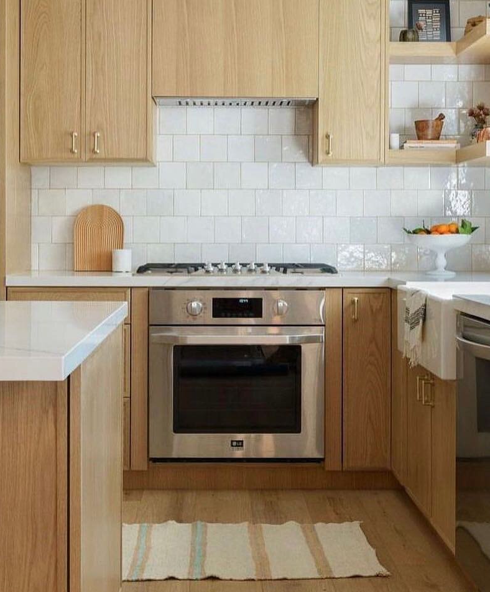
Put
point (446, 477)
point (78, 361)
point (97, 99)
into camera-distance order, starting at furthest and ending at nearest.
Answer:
point (97, 99), point (446, 477), point (78, 361)

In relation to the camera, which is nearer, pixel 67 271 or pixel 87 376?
pixel 87 376

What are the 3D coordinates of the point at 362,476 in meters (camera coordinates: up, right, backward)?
(-0.83, 0.54, -3.89)

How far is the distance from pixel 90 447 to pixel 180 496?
194 centimetres

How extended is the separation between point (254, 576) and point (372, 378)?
4.03ft

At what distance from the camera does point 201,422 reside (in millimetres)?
3779

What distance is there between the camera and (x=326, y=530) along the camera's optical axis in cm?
330

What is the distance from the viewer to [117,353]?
247 centimetres

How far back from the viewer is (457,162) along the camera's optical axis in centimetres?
408

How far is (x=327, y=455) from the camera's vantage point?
150 inches

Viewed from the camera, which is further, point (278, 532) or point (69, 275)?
point (69, 275)

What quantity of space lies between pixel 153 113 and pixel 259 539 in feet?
6.71

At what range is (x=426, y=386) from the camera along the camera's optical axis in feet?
10.3

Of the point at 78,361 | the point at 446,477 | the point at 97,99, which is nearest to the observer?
the point at 78,361

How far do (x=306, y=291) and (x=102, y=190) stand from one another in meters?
1.29

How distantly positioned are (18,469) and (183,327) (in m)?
2.05

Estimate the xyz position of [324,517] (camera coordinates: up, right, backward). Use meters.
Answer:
(-0.91, 0.33, -3.48)

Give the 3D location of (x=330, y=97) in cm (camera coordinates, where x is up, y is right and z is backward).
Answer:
(96, 41, -390)

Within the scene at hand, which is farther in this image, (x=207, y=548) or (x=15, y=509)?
(x=207, y=548)

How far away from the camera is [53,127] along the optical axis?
12.8 feet

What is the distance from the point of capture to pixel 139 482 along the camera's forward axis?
3859mm

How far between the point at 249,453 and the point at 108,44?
204cm

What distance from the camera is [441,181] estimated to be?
430 cm
